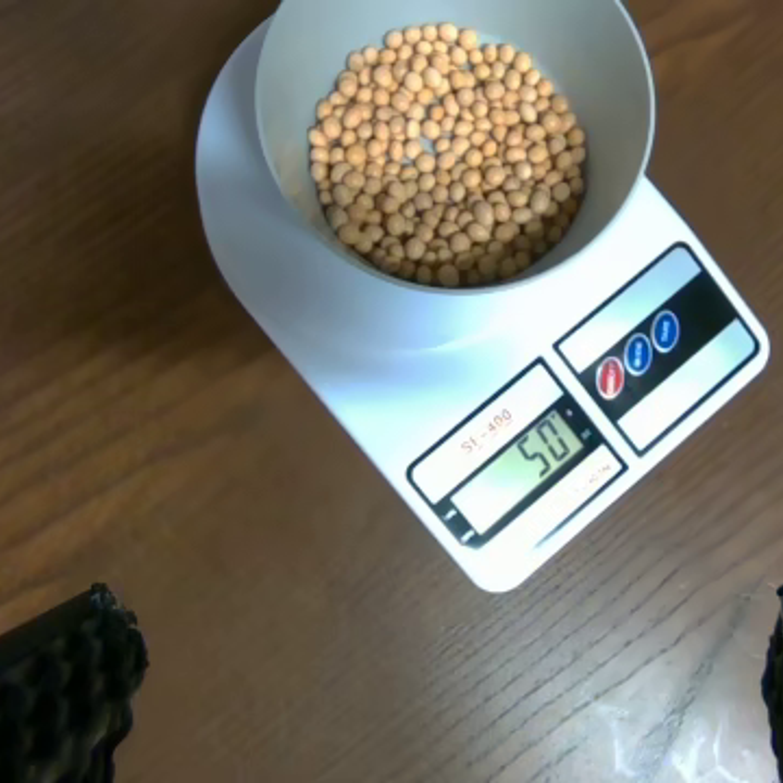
**For alignment with the white bowl seen at (451, 153), how should the TCP move across and up or down in its own frame (centimetres)?**
0.3 centimetres to the left, 4.0 centimetres up

**Please estimate the fingertips' distance from the flat white scale seen at (568, 444). Answer in centimetres.**
17.8 centimetres

**Given the gripper's current pointing direction, how far ahead of the fingertips is the white bowl seen at (451, 153) (centimetres)?**
18.3 centimetres

